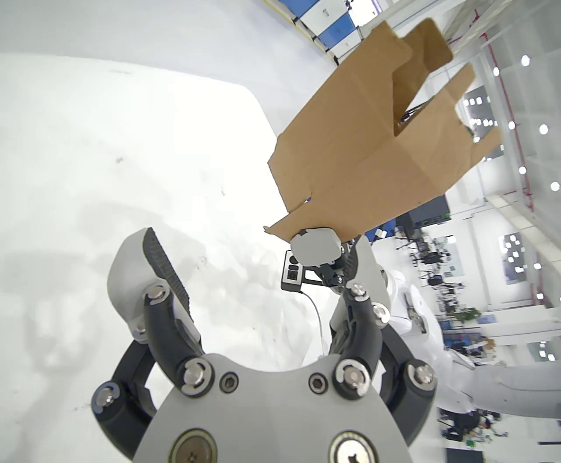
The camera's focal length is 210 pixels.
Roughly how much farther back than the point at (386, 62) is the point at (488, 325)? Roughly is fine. around 18 feet
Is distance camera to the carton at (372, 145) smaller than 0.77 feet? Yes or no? yes
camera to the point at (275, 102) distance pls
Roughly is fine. around 8 feet
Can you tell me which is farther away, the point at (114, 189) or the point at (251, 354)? the point at (251, 354)
